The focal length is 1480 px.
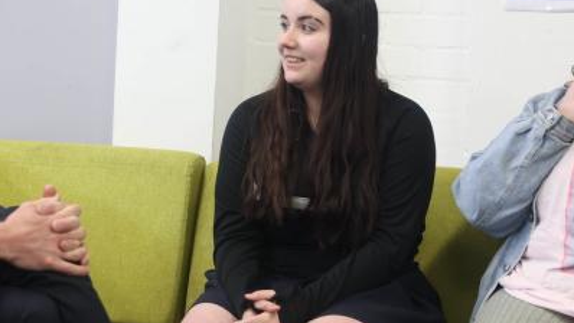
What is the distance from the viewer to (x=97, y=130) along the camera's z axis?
389cm

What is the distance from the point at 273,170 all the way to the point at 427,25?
108 cm

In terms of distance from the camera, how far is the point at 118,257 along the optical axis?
3202 mm

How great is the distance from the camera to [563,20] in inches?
142

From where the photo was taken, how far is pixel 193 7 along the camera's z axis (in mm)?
3630

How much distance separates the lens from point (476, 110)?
3.64m

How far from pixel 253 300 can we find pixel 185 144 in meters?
1.01

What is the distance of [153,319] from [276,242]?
0.43 metres

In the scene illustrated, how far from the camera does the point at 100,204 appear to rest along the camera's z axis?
324 centimetres

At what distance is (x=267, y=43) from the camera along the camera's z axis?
3.82 m

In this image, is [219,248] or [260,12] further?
[260,12]

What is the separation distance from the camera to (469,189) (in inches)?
109

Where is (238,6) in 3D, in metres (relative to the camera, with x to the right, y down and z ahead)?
(-0.12, -0.39, 3.73)

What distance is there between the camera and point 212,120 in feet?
11.9

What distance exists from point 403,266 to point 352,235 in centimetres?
12

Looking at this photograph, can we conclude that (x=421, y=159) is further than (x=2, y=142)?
No

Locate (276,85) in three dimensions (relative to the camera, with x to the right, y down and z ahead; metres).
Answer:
(-0.02, -0.15, 2.90)

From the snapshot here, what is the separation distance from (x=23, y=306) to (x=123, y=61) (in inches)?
57.7

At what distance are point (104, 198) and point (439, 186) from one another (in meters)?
0.73

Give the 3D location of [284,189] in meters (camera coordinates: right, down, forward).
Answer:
(0.00, 0.05, 2.82)
